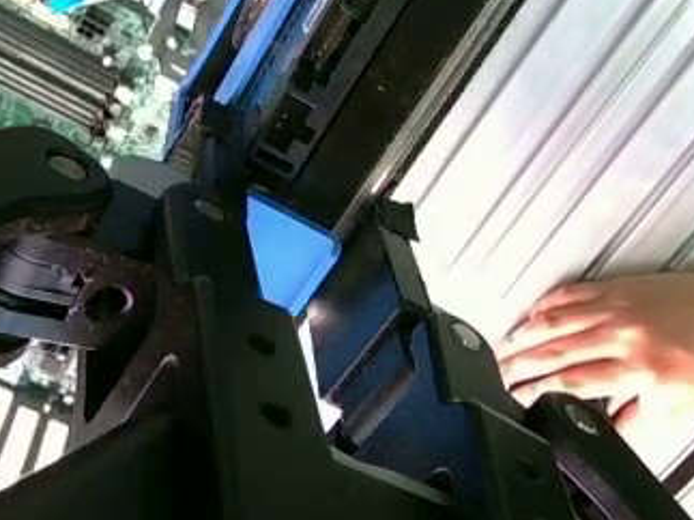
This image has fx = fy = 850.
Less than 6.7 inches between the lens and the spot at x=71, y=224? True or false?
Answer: true
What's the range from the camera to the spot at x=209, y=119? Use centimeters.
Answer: The spot at x=209, y=119 sits about 14.7 centimeters away.
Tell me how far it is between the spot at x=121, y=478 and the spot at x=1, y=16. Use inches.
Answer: Straight line: 15.5 inches.
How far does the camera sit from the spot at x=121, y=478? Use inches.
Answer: That's 2.9 inches.
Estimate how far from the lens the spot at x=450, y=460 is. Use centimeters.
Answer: 10.2 centimeters, roughly.
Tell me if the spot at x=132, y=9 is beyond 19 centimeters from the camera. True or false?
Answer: true
